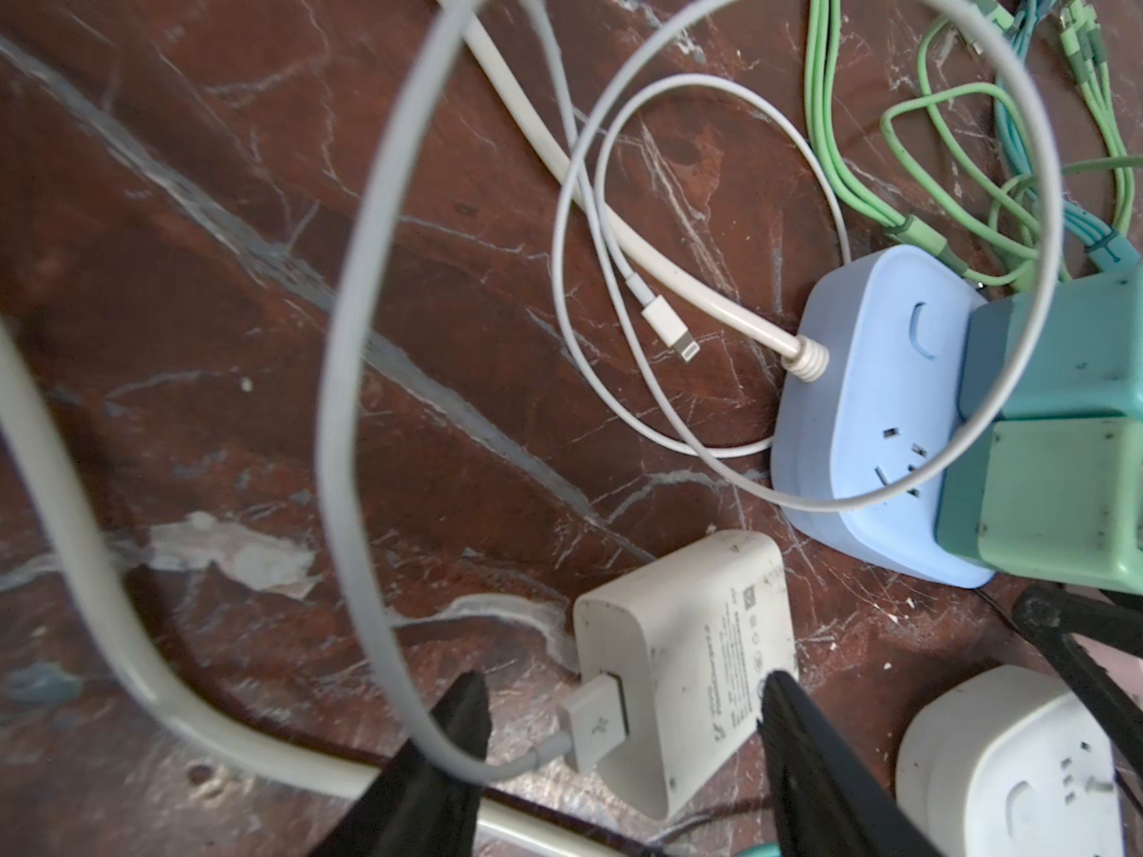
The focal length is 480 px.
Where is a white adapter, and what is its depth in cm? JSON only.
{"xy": [692, 652], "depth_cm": 10.9}
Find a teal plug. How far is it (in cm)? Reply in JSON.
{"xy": [1071, 348], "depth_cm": 13.9}
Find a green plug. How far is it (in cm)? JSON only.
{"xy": [1056, 504], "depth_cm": 13.1}
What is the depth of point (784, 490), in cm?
15.8
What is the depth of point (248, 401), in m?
0.111
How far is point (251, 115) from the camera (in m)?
0.114
